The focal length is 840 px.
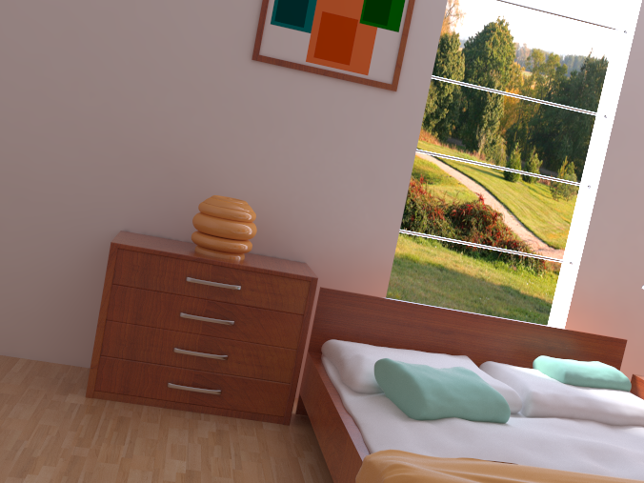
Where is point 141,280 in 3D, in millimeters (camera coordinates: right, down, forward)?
(-697, 152, 3284)

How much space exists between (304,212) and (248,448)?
113cm

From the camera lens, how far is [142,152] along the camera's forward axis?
3.62 meters

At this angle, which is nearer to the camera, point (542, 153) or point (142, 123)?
point (142, 123)

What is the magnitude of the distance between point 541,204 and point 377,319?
2847 mm

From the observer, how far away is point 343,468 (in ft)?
8.38

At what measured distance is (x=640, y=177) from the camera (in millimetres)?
3952

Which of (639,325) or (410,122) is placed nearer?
(410,122)

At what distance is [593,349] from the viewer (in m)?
3.75

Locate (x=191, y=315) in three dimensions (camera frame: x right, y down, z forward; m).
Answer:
(-0.51, 0.29, 3.31)

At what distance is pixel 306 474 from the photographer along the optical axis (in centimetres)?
293

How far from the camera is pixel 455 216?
6012mm

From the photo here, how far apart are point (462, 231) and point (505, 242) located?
0.33 m

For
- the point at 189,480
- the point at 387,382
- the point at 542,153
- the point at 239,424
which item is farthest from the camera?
the point at 542,153

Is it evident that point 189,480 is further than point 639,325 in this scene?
No

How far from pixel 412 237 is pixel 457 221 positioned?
35 centimetres

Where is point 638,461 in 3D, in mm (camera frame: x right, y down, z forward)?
(1060, 736, 2773)

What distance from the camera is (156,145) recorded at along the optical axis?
3628mm

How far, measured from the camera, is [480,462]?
7.77 ft

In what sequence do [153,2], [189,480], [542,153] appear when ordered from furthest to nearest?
[542,153] > [153,2] > [189,480]

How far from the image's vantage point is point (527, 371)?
11.5 feet

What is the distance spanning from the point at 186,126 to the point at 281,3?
658 millimetres

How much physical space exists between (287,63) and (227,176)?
21.6 inches
